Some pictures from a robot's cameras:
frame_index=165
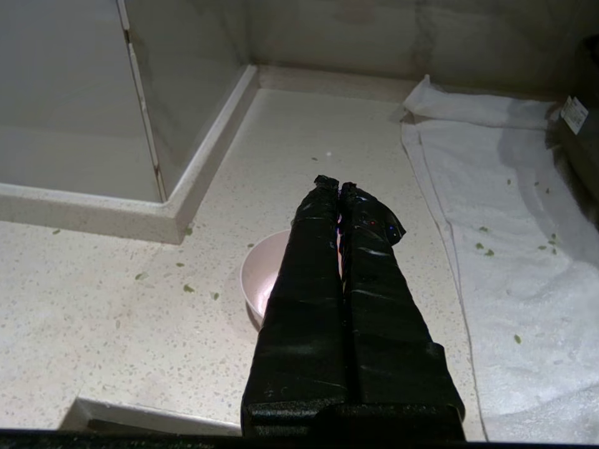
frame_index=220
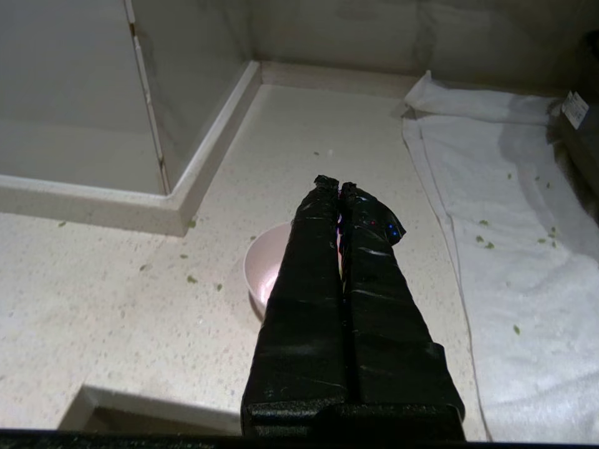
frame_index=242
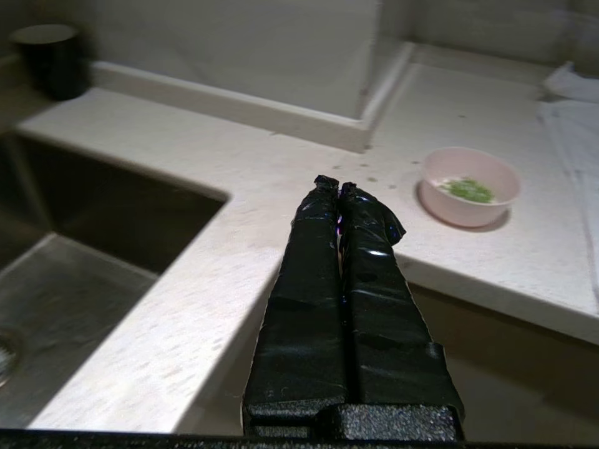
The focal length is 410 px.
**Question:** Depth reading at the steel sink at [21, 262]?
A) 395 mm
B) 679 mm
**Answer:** B

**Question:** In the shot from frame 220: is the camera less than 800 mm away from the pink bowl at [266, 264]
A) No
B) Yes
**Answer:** B

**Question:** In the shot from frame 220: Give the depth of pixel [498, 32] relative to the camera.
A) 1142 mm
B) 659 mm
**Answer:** B

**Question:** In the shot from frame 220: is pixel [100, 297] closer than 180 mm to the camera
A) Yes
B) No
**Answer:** B

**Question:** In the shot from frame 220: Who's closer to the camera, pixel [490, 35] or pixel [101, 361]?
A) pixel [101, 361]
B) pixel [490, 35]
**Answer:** A

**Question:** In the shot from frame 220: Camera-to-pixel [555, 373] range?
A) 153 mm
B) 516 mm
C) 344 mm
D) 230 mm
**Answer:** C

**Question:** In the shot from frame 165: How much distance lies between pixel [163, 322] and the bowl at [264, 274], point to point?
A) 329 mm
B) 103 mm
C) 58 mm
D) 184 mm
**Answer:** B

